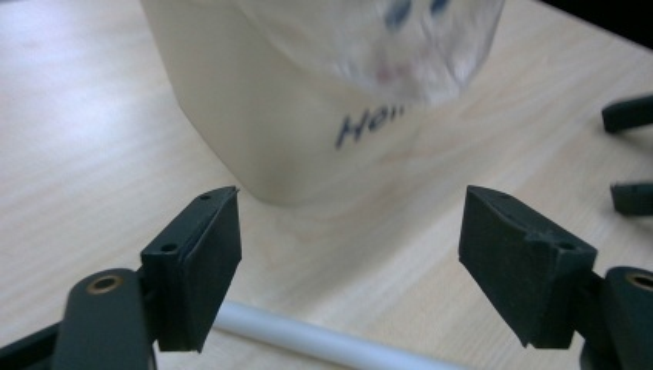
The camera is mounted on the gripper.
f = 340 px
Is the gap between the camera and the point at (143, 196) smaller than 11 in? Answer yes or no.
yes
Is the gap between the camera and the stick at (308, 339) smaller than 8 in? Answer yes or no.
yes
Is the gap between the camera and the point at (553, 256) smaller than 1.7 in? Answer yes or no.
no
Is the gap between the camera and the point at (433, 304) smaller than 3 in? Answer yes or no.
no
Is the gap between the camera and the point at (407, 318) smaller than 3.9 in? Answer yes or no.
no
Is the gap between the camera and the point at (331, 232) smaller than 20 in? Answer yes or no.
yes
